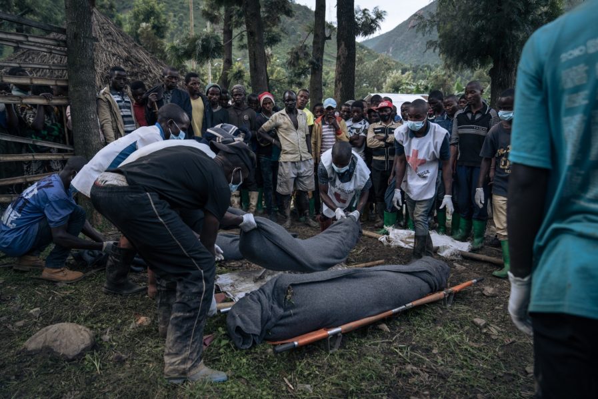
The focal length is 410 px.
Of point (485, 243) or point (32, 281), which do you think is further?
point (485, 243)

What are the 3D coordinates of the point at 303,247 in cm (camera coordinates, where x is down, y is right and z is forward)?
(44, 4, 375)

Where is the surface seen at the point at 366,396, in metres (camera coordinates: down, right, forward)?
(1.23, 0.42, 2.56)

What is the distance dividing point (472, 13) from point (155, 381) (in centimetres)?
1176

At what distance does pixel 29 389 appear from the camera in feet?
8.43

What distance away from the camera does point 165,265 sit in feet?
8.57

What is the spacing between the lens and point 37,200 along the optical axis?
13.1 ft

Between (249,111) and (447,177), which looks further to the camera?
(249,111)

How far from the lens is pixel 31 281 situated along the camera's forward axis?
409 centimetres

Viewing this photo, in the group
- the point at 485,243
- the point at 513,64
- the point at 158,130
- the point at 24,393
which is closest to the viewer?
the point at 24,393

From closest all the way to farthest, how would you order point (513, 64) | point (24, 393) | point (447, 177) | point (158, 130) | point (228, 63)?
point (24, 393) < point (158, 130) < point (447, 177) < point (513, 64) < point (228, 63)

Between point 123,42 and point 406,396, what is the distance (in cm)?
923

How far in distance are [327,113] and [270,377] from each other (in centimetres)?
498

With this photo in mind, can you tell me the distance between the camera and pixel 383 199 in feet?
22.1

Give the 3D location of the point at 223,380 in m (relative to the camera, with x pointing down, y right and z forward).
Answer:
(1.16, -0.48, 2.62)

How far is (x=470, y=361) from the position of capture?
2.95 m

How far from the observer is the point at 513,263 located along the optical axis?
1337 millimetres

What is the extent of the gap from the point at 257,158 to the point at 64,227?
3464 mm

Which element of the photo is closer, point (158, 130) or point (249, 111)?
point (158, 130)

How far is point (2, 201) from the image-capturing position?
16.6 feet

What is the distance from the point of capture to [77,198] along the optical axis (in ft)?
19.7

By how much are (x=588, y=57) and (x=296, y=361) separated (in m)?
2.48

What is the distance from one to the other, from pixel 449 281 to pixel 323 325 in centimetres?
202
